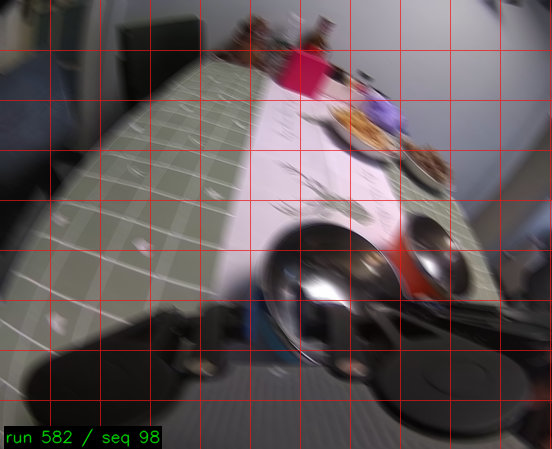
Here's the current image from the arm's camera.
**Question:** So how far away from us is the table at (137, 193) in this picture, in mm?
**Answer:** 250 millimeters.

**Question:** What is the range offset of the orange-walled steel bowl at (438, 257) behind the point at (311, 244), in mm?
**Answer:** 82 millimeters.

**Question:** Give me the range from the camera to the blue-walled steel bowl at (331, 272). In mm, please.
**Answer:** 237 millimeters.

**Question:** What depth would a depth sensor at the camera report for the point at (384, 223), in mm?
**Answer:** 391 millimeters.

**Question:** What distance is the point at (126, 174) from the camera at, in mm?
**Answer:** 261 millimeters.

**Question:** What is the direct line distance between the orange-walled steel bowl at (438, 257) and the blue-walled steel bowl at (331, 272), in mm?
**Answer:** 191 millimeters.

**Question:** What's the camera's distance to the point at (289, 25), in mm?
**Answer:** 667 millimeters.

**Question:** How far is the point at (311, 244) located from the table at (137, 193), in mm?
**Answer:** 191 millimeters.

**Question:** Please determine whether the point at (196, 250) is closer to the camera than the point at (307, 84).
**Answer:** Yes.

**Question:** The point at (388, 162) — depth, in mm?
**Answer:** 580 millimeters.

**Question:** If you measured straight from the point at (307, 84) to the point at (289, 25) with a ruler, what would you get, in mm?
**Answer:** 275 millimeters.

